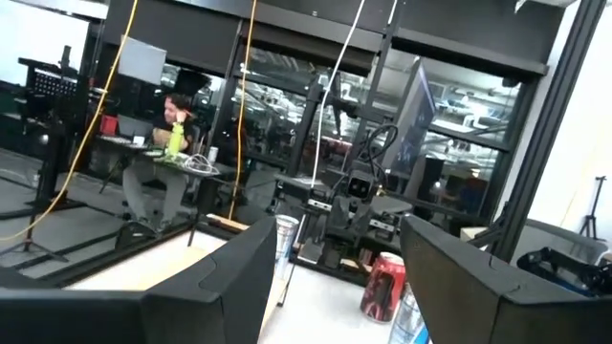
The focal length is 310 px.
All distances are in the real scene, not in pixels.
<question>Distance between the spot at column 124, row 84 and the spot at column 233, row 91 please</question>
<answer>1.2 metres</answer>
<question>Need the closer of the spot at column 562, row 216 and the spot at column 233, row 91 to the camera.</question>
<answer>the spot at column 562, row 216</answer>
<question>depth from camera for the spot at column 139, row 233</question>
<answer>0.6 metres</answer>
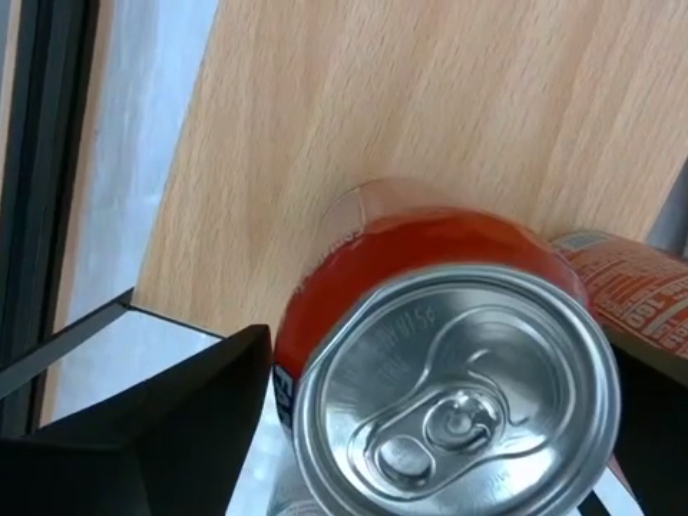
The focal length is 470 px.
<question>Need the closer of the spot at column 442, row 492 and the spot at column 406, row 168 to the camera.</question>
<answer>the spot at column 442, row 492</answer>
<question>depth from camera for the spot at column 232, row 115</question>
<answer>0.2 metres</answer>
